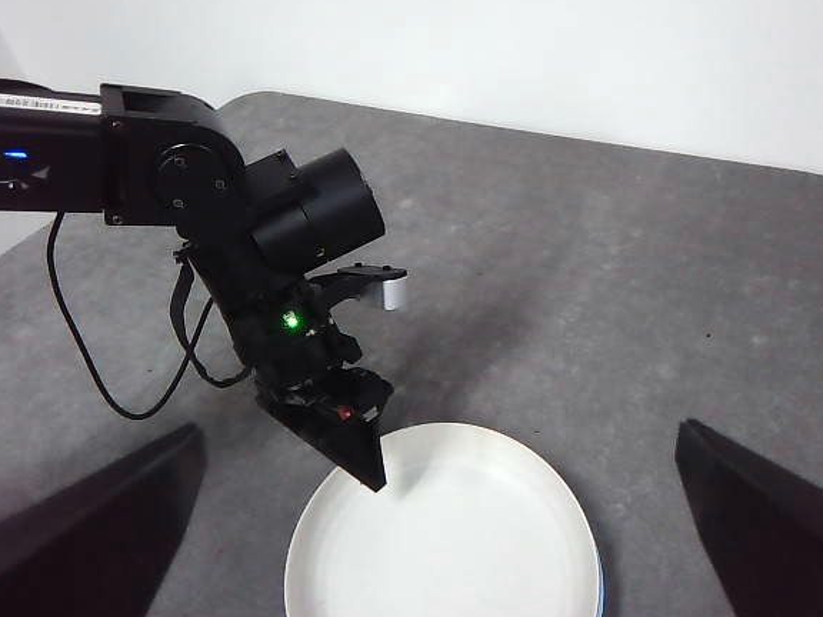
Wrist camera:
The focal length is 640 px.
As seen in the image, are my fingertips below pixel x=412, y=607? no
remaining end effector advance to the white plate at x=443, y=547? 251 millimetres
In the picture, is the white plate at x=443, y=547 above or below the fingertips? below
